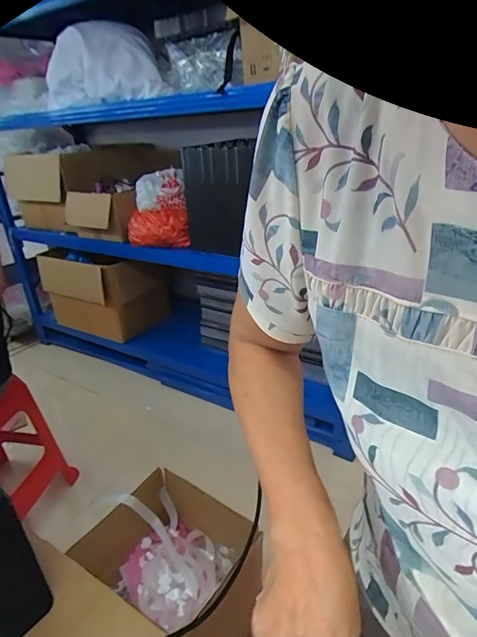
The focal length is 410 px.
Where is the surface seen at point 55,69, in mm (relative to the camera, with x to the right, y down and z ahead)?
(-624, -850, 1407)

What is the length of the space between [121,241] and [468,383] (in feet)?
5.268

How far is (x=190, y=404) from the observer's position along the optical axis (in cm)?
181.2

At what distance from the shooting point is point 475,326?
18.6cm

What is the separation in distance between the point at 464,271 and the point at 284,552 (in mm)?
257

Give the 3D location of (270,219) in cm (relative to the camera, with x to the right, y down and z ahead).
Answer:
(2.3, -7.2, 30.0)

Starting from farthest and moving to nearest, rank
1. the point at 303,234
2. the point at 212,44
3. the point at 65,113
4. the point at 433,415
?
1. the point at 65,113
2. the point at 212,44
3. the point at 303,234
4. the point at 433,415

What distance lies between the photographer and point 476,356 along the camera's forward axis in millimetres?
188

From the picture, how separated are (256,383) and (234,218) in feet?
3.389

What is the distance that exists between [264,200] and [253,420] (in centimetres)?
20.6

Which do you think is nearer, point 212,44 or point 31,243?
point 212,44

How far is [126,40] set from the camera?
1.371m

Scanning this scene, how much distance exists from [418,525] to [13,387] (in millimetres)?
1213

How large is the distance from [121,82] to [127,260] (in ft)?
2.363

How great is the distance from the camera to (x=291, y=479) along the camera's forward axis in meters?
0.349

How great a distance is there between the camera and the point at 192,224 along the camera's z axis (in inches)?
57.19

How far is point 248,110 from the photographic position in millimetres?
1736

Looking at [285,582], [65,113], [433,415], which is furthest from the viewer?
[65,113]

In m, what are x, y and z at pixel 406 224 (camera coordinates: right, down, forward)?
(0.082, -0.046, 0.202)

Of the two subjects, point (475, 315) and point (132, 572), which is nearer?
point (475, 315)

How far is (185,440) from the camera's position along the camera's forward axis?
1680 mm

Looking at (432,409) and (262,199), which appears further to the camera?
(262,199)

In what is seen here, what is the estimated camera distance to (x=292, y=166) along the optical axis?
26.8 centimetres
